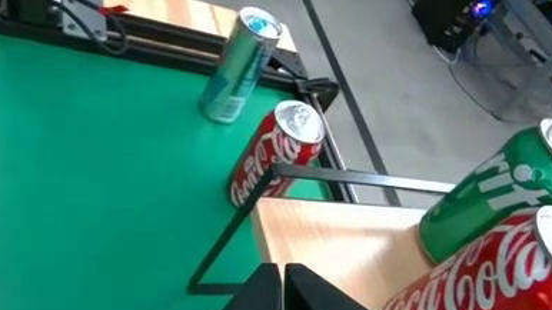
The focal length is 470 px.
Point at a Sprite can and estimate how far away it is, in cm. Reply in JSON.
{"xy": [549, 169], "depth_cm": 28.1}
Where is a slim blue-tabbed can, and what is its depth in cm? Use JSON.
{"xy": [256, 32], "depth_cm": 49.2}
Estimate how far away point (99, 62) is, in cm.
56.4
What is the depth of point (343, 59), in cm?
249.2
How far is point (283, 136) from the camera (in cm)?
42.8
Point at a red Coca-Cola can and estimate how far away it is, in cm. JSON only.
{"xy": [529, 289], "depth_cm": 21.3}
